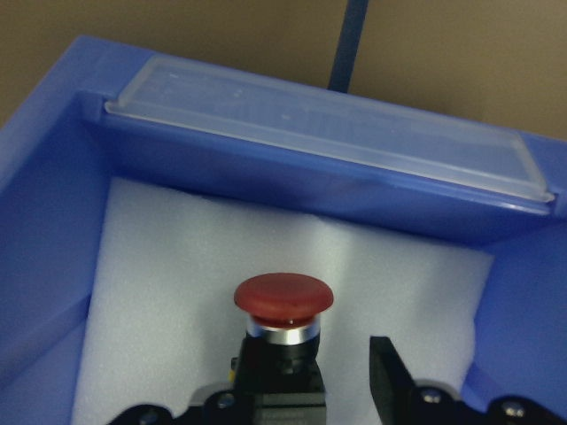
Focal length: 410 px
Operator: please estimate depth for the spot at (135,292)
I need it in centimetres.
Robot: 18.0
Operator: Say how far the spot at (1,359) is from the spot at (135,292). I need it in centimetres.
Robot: 6.3
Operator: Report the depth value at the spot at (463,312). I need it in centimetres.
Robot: 18.9
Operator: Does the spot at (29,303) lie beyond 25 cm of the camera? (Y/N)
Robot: N
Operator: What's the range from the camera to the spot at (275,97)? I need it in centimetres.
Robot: 15.0
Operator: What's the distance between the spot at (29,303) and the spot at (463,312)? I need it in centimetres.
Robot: 17.4
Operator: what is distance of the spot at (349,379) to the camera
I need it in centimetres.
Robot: 19.2
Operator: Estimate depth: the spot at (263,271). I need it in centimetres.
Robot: 18.3
